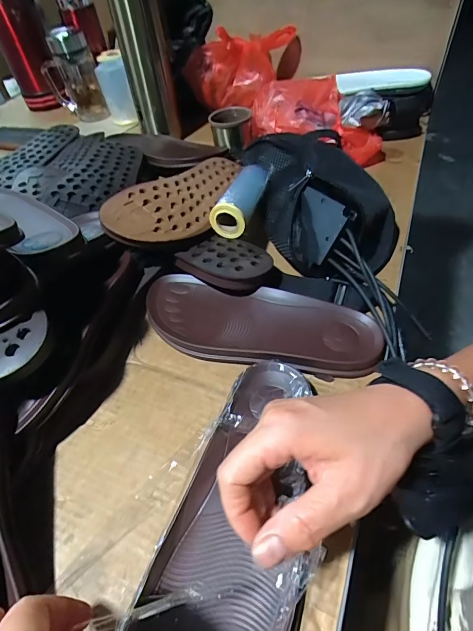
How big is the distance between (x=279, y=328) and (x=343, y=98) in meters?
0.453

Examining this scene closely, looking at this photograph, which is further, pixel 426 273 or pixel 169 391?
pixel 426 273

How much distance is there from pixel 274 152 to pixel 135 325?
11.77 inches

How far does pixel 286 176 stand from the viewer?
471 millimetres

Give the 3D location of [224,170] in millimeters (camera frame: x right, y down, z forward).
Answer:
(-16, -206, 518)

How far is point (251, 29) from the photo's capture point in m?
0.744

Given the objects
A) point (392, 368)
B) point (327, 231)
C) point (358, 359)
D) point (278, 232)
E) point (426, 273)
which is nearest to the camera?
point (392, 368)

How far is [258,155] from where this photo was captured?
1.683 feet

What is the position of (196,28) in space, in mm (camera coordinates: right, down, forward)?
(-83, -599, 761)

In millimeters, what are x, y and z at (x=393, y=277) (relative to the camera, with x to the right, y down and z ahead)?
(183, -44, 424)

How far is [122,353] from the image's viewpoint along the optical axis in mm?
368

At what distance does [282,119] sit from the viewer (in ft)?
1.896

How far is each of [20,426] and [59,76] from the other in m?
0.797

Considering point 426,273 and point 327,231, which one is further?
point 426,273

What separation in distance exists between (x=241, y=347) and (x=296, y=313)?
0.222 feet

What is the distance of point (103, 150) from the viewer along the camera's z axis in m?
0.568

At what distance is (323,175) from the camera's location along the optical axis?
1.373 feet

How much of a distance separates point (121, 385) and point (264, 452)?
0.203m

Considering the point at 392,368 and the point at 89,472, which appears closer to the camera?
the point at 392,368

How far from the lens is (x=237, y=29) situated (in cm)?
75.9

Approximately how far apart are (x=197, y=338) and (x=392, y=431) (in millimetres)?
211

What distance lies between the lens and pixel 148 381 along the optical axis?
0.354m

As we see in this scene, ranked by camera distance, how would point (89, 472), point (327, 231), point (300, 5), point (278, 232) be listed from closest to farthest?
point (89, 472) < point (327, 231) < point (278, 232) < point (300, 5)
